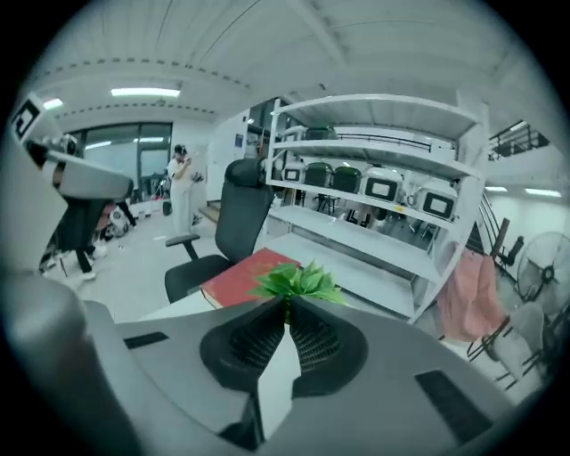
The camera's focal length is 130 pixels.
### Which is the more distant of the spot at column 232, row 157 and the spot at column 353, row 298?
spot at column 232, row 157

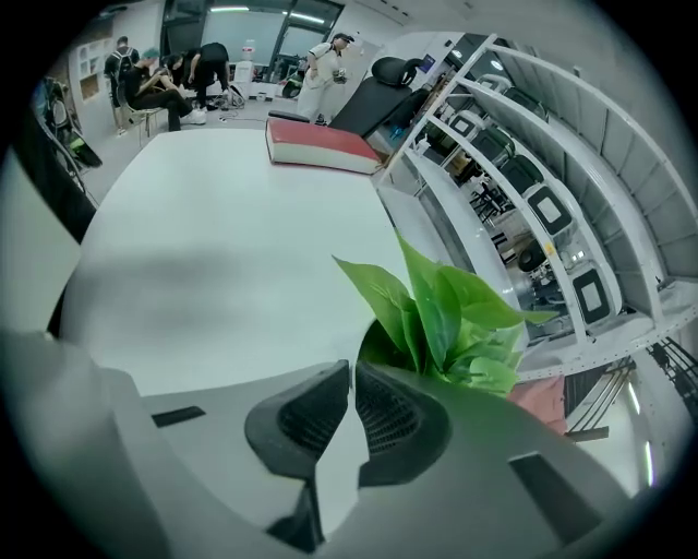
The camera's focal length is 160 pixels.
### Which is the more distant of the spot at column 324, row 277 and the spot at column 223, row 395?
spot at column 324, row 277

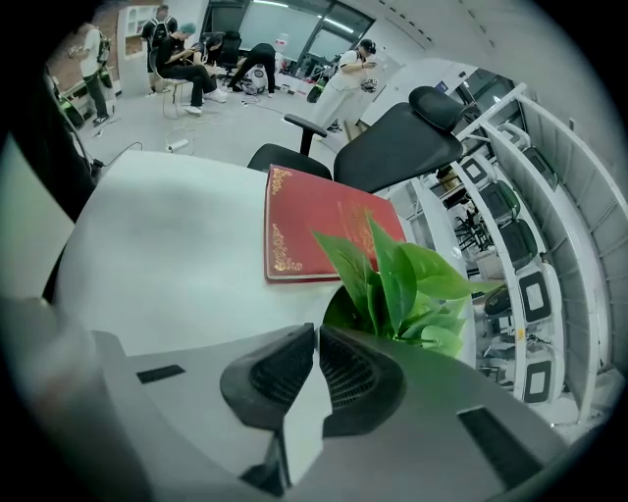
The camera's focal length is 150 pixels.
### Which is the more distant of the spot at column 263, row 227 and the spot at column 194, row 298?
spot at column 263, row 227

